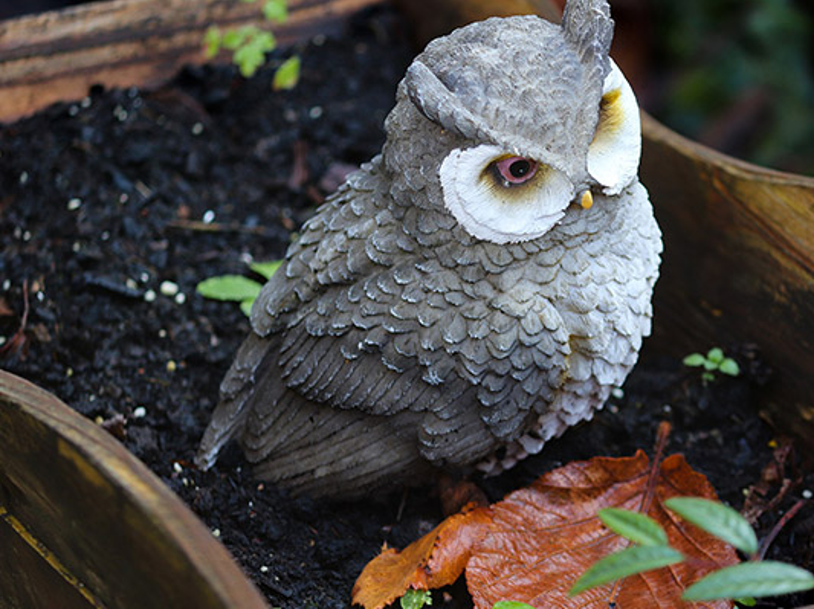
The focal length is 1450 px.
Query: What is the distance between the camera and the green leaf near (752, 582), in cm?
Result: 45.7 centimeters
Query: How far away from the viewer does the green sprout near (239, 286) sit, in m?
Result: 0.732 meters
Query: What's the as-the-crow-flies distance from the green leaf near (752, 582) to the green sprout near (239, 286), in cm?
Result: 35.5 centimeters
